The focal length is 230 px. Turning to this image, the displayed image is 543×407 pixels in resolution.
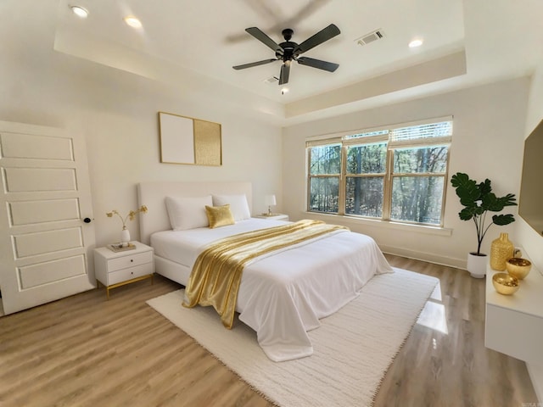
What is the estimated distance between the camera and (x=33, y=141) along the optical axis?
7.62 feet

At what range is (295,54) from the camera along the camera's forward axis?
2.38 meters

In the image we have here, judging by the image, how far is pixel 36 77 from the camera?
2.44 metres

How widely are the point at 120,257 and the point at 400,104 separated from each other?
177 inches

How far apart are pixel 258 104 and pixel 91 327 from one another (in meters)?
3.81

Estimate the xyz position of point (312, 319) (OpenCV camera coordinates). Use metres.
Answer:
(0.35, 0.99, 1.99)

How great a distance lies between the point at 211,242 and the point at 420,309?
2.26 metres

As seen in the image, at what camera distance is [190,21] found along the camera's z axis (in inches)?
88.7

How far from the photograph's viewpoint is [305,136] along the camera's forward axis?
5.04 meters

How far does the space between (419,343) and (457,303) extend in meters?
0.97

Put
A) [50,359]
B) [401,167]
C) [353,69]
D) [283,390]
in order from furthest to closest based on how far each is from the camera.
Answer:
1. [401,167]
2. [353,69]
3. [50,359]
4. [283,390]

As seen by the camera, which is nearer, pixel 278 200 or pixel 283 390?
pixel 283 390

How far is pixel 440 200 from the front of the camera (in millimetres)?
3553

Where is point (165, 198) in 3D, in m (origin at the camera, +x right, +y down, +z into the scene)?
(-1.55, -0.07, 3.41)

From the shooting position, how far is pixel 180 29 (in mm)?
2365

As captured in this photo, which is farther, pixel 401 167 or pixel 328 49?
pixel 401 167

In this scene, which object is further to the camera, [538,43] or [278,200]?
[278,200]

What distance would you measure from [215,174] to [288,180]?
190 centimetres

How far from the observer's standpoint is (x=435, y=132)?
3.48m

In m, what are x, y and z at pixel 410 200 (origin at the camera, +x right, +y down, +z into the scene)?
(2.30, -0.05, 3.86)

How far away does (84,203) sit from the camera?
268 cm

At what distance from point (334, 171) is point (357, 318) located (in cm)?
313

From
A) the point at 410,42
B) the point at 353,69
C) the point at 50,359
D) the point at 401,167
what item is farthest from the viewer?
the point at 401,167
